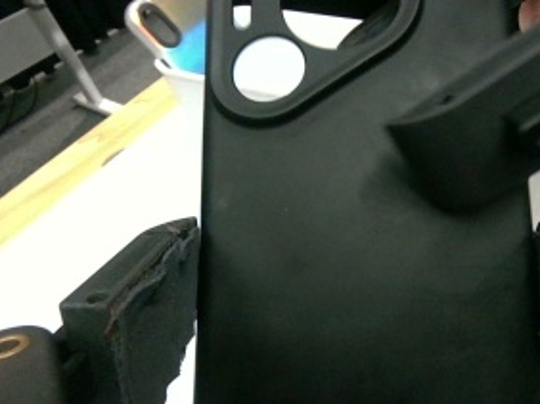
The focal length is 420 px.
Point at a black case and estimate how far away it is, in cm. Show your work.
Pixel: (368, 349)
Opposite edges: (203, 229), (529, 229)
Span in the image = 529 - 203 = 326 px
Real span: about 7.2 cm
Distance from the camera = focal length * real span / span in the image = 420 * 7.2 / 326 = 9.3 cm
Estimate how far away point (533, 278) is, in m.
0.087
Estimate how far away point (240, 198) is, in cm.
9.6
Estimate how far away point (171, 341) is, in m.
0.082
